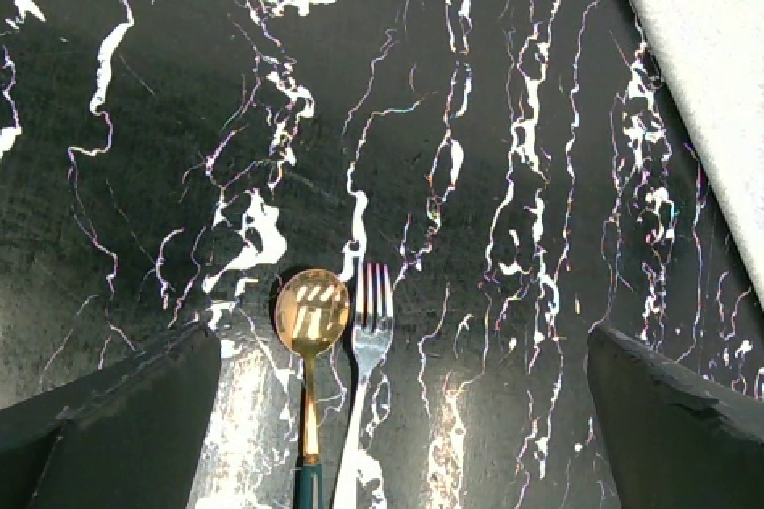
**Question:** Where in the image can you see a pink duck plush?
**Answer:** I don't see the pink duck plush anywhere in the frame.

**Question:** Give the pixel coordinates of a spoon.
**Answer:** column 308, row 413

